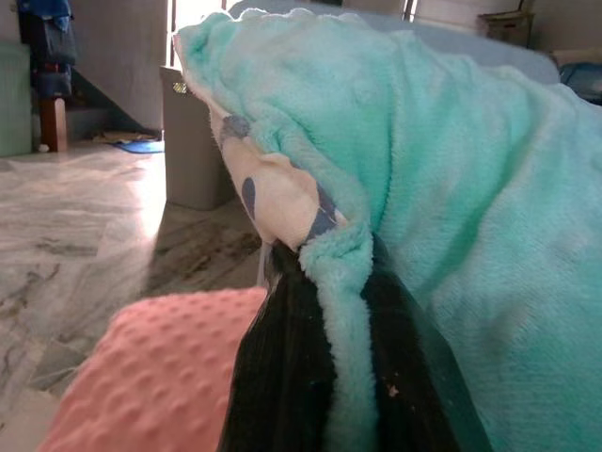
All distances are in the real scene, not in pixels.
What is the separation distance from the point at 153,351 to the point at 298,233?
0.819 feet

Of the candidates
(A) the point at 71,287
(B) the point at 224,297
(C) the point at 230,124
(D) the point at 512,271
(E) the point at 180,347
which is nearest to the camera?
(D) the point at 512,271

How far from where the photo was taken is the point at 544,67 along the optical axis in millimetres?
432

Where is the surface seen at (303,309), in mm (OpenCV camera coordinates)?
(0, 14, 63)

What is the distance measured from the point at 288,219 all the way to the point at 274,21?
9.6 cm

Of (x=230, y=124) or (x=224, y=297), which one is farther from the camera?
(x=224, y=297)

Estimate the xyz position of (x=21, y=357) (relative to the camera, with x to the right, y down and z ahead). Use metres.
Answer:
(-0.566, 0.266, 0.763)

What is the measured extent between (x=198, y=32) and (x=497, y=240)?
0.436 feet

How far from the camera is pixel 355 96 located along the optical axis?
0.107 meters

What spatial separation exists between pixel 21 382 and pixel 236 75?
850 millimetres

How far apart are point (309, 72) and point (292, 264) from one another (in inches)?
2.54

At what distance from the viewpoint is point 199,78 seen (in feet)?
0.435

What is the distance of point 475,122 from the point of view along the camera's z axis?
4.56 inches

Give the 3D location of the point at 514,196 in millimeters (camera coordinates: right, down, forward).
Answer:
(56, -7, 101)

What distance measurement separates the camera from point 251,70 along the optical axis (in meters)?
0.119

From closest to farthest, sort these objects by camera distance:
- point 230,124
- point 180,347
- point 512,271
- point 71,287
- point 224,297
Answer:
point 512,271
point 230,124
point 180,347
point 224,297
point 71,287

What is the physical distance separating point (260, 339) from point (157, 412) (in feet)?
0.697

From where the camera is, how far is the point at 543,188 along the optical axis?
10.3cm

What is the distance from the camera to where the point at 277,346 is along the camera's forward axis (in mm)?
61

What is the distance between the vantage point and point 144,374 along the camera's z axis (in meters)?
0.260

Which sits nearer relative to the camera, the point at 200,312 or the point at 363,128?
the point at 363,128

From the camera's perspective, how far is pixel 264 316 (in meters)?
0.066

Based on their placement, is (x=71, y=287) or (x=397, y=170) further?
(x=71, y=287)
